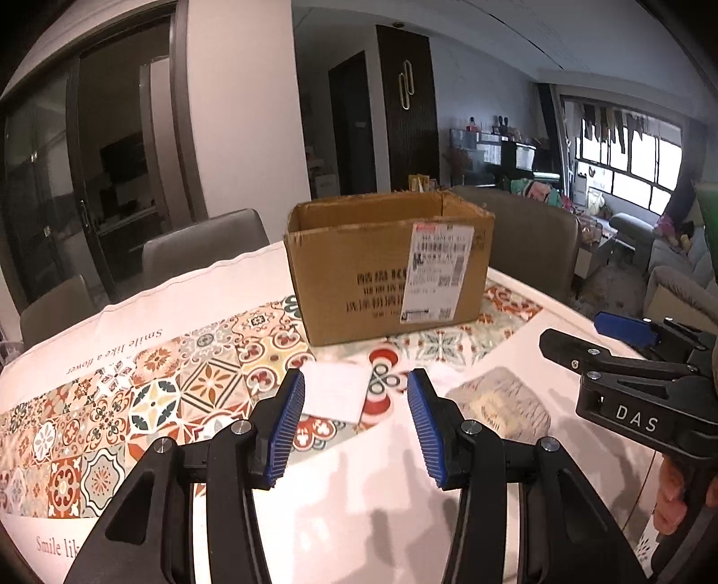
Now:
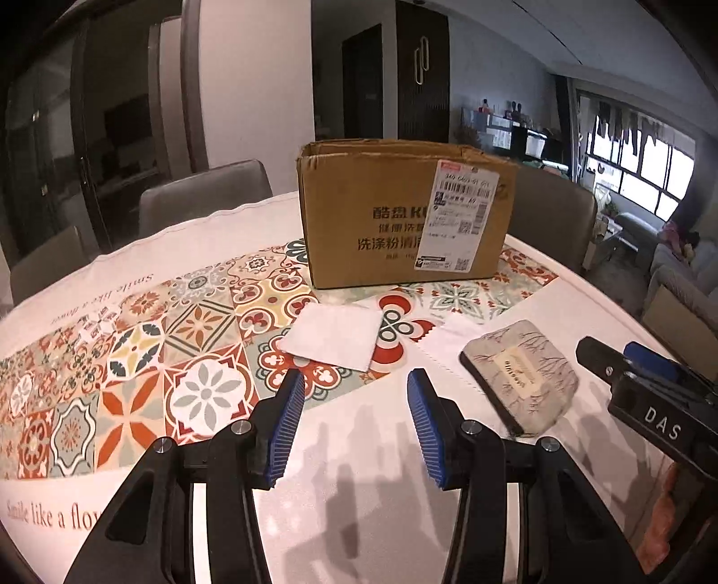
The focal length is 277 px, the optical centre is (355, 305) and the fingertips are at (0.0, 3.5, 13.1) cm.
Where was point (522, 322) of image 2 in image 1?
[498, 369]
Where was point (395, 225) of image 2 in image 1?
[378, 287]
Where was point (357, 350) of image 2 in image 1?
[350, 403]
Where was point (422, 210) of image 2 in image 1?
[402, 271]
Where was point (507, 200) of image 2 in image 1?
[483, 250]
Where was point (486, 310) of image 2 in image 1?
[468, 355]
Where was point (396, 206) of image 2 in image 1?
[377, 271]
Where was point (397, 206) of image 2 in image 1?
[378, 271]
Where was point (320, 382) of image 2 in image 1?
[318, 434]
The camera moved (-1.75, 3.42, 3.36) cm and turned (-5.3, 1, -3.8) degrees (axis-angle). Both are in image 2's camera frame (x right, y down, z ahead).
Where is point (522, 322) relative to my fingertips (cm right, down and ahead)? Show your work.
Same point in image 1: (498, 369)
Lens distortion: too large to triangulate
Estimated depth ≈ 21.8 cm
Right of the camera ≈ 15.1 cm
Down from the camera ≈ 1.5 cm
From the fingertips = (right, down, depth) - fingertips = (15.1, 1.5, 21.8) - (0.0, 3.5, 13.1) = (15.1, -2.0, 8.7) cm
Between the fingers? no
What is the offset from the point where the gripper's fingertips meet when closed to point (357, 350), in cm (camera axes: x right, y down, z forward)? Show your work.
Same point in image 1: (350, 403)
Lens distortion: too large to triangulate
Estimated depth ≈ 23.7 cm
Right of the camera = (x - centre x) × depth / focal length = (357 - 355) × 23.7 / 277 = 0.2 cm
Down from the camera = (y - centre y) × depth / focal length = (350 - 305) × 23.7 / 277 = 3.9 cm
From the fingertips = (right, down, depth) - fingertips = (0.2, 3.9, 23.7) - (0.0, 3.5, 13.1) = (0.2, 0.4, 10.6) cm
Between the fingers? no
